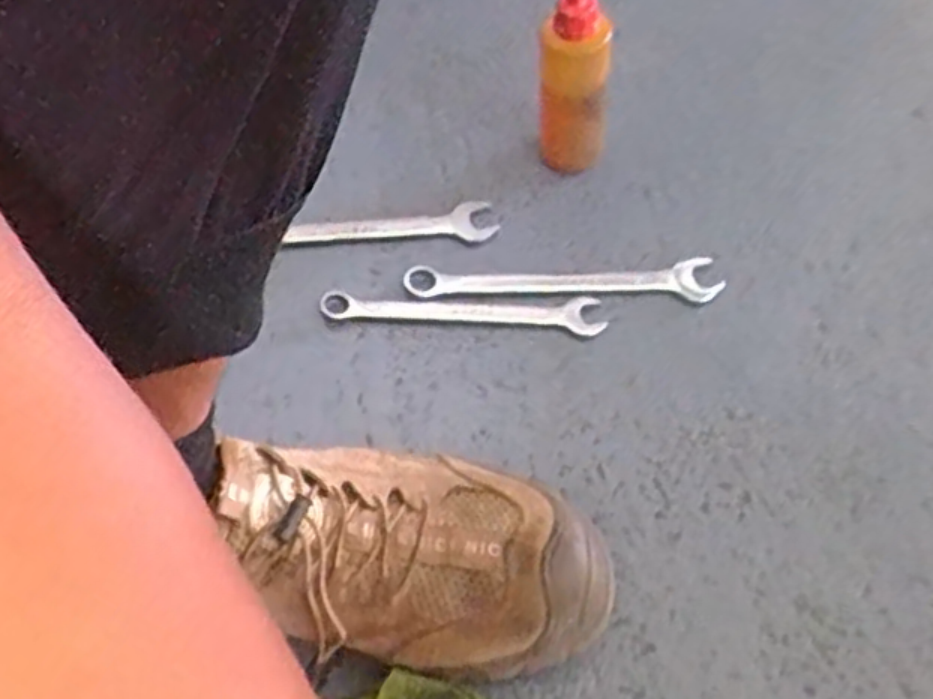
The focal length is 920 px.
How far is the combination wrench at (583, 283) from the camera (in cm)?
59.7
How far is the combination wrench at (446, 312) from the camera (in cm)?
58.6
